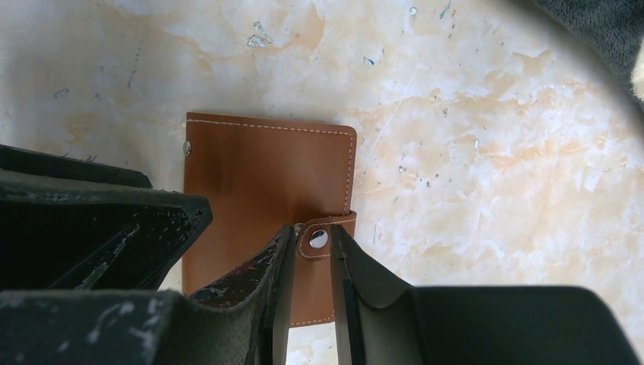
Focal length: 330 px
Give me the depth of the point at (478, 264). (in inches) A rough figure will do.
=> The distance from the camera to the point at (478, 264) is 9 inches.
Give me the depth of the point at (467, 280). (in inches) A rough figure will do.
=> The distance from the camera to the point at (467, 280) is 9 inches.
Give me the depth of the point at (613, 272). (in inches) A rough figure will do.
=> The distance from the camera to the point at (613, 272) is 10 inches.
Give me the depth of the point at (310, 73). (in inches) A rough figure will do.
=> The distance from the camera to the point at (310, 73) is 7 inches.
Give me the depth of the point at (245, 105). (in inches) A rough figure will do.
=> The distance from the camera to the point at (245, 105) is 6 inches.
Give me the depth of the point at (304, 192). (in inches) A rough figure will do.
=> The distance from the camera to the point at (304, 192) is 6 inches.
